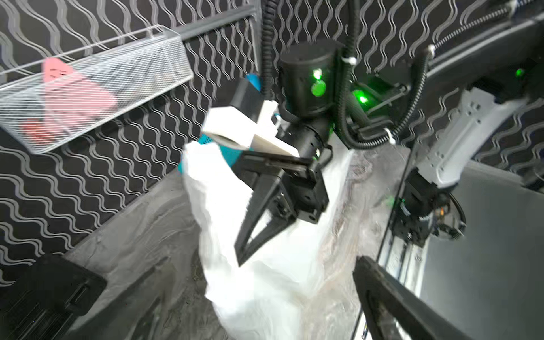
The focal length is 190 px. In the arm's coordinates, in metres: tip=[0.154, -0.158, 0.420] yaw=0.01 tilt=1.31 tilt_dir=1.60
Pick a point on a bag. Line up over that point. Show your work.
Bag: pixel (265, 289)
Going straight down, the gripper lands: below the picture
Error right in the picture ≈ -0.013 m
Error up in the picture ≈ 0.020 m
Picture right, in the arm's axes = (cos(yaw), sin(yaw)) = (cos(0.01), sin(0.01)) = (1.000, 0.010)
Picture up, in the arm's axes = (-sin(yaw), cos(yaw)) = (-0.010, 1.000)
Move = error right × picture right + error up × picture up = -0.013 × (1.000, 0.010) + 0.020 × (-0.010, 1.000) = (-0.013, 0.020) m
Target = tip + move = (0.154, -0.158) + (-0.013, 0.020) = (0.141, -0.138) m
Distance to move = √((-0.013)² + 0.020²) = 0.024 m
Lined up before the move (within 0.02 m)? 0.024 ≥ 0.02, so no
